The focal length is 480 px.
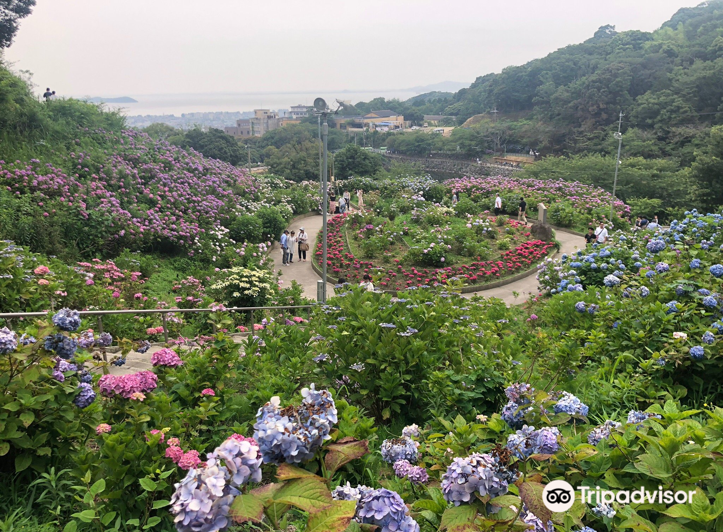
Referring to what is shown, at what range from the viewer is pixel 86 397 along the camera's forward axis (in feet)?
8.57

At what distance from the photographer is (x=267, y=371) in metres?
3.61

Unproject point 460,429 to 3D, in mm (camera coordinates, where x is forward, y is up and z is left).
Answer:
(2277, -768, -464)

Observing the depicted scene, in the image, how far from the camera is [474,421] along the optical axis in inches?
114

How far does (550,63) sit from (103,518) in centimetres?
8298

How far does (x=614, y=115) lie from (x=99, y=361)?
55867 millimetres

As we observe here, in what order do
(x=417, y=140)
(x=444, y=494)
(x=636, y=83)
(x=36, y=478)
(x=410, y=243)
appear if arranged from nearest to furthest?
(x=444, y=494) → (x=36, y=478) → (x=410, y=243) → (x=636, y=83) → (x=417, y=140)

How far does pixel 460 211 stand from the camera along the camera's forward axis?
1892 centimetres

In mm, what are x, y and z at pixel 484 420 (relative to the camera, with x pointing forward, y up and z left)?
(2340, -746, -596)

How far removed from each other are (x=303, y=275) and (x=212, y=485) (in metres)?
13.1

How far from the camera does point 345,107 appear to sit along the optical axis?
11.0 m

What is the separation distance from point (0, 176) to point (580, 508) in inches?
536

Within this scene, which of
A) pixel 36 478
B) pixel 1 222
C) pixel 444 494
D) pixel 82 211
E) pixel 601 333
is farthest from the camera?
pixel 82 211

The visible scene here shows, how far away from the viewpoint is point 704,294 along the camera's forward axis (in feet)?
13.6

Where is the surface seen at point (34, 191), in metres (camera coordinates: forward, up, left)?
(11.52, 1.78, 7.78)

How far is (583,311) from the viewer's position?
5141mm

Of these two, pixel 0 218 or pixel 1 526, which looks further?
pixel 0 218

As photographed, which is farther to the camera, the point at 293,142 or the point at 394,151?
the point at 394,151

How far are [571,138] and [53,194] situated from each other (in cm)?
5196

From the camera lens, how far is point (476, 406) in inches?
135

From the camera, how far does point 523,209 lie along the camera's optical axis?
62.5 ft

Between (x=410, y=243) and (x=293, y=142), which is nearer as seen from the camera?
(x=410, y=243)

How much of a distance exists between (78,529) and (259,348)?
82.3 inches
